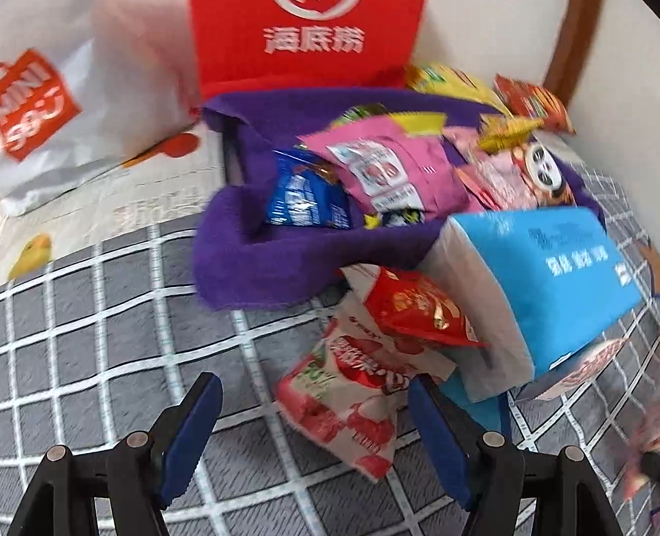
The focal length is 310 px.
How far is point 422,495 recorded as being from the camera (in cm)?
11.1

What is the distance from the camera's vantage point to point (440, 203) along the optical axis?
0.162 m

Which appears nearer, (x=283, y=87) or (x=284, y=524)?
(x=284, y=524)

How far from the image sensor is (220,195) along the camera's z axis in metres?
0.157

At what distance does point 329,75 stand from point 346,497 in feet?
1.139

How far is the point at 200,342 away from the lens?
0.479ft

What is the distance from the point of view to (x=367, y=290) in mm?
143

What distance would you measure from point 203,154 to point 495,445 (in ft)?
0.948

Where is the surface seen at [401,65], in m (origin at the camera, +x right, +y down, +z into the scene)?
(0.082, -0.228, 0.282)

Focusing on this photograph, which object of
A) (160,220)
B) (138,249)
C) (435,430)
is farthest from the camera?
(160,220)

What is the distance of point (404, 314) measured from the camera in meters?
0.117

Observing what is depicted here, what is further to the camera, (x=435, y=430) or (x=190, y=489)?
(x=190, y=489)

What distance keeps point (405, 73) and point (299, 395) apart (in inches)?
13.56

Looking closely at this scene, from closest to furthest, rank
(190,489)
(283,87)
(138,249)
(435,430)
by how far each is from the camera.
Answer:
(435,430), (190,489), (138,249), (283,87)

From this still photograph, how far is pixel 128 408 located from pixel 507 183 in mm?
310

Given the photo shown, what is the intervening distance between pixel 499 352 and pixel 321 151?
13.5 centimetres

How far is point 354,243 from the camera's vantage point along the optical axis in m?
0.150

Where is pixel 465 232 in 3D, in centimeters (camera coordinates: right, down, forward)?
(6.5, -1.8, 13.8)

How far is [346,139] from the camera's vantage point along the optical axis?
6.53 inches

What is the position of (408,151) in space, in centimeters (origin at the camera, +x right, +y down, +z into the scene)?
(4.3, -6.5, 15.7)

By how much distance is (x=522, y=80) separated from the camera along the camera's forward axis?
0.465 m

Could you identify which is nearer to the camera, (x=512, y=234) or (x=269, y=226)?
(x=512, y=234)

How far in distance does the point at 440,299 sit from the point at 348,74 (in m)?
0.269
